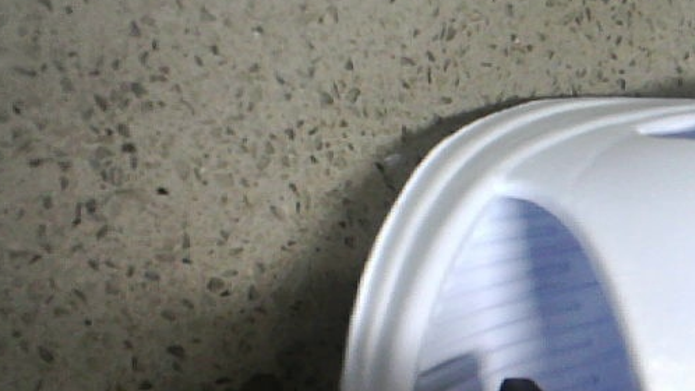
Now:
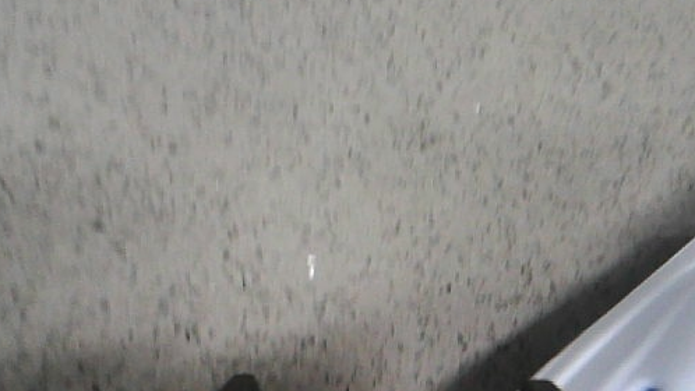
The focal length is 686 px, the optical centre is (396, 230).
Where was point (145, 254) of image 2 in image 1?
out of view
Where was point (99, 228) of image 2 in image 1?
out of view
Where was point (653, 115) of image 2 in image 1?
out of view
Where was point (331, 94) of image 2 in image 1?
out of view
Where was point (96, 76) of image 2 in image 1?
out of view
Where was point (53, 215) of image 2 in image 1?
out of view
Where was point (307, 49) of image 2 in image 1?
out of view
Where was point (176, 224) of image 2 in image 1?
out of view
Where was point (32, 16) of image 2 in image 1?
out of view
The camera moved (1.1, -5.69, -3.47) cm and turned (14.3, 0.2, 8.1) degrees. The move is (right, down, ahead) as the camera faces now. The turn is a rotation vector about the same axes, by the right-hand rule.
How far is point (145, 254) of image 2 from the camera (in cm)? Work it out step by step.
Same point in image 1: out of view, so can't triangulate
Depth ≈ 17.6 cm
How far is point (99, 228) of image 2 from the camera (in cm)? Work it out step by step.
Same point in image 1: out of view, so can't triangulate
Depth ≈ 17.3 cm
